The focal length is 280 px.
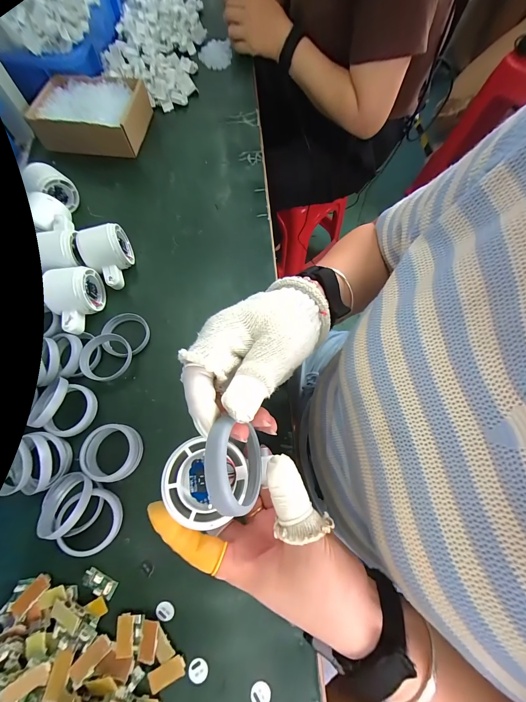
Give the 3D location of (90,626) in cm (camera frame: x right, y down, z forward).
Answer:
(-15.8, 25.2, 25.7)

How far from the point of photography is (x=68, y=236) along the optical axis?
14.88 inches

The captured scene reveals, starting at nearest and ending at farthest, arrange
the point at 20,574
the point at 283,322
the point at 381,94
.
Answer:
the point at 283,322 < the point at 20,574 < the point at 381,94

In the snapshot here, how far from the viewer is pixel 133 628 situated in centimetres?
25.9

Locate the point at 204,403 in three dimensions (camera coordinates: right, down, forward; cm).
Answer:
(-3.6, 3.3, 17.5)

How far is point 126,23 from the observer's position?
610 mm

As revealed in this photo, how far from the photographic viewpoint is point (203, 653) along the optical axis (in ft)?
0.843

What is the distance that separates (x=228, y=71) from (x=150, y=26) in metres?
0.222

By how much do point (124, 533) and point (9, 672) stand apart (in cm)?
12.8

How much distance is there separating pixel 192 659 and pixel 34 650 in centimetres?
14.0

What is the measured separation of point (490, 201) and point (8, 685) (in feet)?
1.697

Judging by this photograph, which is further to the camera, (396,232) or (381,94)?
(381,94)

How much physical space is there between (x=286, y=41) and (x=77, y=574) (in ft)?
3.057

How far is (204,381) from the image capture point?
18.0 cm

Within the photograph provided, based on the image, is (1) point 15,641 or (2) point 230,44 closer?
(1) point 15,641

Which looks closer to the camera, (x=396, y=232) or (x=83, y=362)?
(x=396, y=232)

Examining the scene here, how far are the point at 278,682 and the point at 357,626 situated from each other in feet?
0.493

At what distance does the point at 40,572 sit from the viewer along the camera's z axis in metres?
0.275

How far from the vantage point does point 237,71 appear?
0.557 meters

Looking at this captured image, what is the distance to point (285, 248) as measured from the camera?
1006 mm

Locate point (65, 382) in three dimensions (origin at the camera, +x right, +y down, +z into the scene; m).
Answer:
(-0.233, 0.037, 0.332)

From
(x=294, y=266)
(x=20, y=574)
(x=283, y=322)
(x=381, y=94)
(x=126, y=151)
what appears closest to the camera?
(x=283, y=322)

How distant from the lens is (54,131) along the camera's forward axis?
0.475 m
